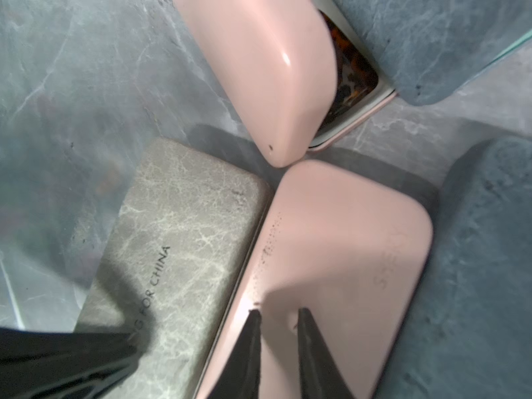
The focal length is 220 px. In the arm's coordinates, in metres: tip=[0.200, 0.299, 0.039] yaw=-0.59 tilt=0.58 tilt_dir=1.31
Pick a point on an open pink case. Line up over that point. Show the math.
Open pink case: at (265, 69)
Where the gripper would land: (271, 322)
Offset right in the image ≈ 0.004 m
Offset up in the image ≈ 0.083 m
Image right, in the arm's axes = (cos(yaw), sin(yaw)) = (cos(-0.59), sin(-0.59)) = (0.831, -0.556)
Image up, in the arm's axes = (-sin(yaw), cos(yaw)) = (0.556, 0.831)
Move = offset right × image right + offset up × image up = 0.004 × (0.831, -0.556) + 0.083 × (0.556, 0.831) = (0.049, 0.067) m
Target = tip + move = (0.200, 0.299) + (0.049, 0.067) = (0.249, 0.366) m
Distance to move = √(0.049² + 0.067²) = 0.083 m
Lined up to begin with (within 0.02 m)? 0.083 ≥ 0.02, so no
